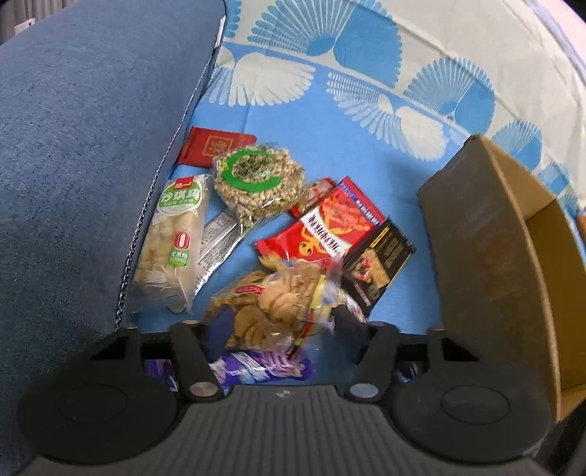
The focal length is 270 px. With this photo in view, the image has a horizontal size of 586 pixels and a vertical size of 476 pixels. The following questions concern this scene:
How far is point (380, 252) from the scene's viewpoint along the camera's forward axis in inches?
10.33

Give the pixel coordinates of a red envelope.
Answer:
(209, 147)

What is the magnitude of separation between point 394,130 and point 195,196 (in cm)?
36.8

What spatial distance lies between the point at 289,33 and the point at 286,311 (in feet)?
1.423

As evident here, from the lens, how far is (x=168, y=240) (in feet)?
0.614

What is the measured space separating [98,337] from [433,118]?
0.626 m

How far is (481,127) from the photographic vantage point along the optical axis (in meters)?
0.486

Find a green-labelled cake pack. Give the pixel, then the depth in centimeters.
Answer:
(176, 242), 18.6 centimeters

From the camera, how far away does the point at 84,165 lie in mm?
97

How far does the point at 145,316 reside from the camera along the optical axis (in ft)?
0.606

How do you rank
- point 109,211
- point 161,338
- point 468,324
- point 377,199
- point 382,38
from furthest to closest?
point 382,38, point 377,199, point 468,324, point 109,211, point 161,338

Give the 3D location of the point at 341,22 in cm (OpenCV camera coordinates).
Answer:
(9.1, -37.0, 33.5)

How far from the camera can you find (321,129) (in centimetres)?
35.6

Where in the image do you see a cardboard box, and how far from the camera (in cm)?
(505, 256), 19.3 cm

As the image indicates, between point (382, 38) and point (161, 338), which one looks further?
point (382, 38)

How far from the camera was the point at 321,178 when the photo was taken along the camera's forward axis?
0.292 meters

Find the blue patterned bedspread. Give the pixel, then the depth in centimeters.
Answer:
[330,147], 34.1 centimeters

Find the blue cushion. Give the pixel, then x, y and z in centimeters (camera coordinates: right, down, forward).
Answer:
(81, 165), at (-9.4, -3.6, 9.5)

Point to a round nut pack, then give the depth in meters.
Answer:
[256, 179], 0.229 meters

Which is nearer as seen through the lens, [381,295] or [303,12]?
[381,295]

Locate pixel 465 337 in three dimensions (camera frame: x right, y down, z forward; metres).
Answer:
(0.181, 0.093, 0.221)

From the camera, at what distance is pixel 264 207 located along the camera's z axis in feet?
0.722

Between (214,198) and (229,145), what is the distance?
0.071 m
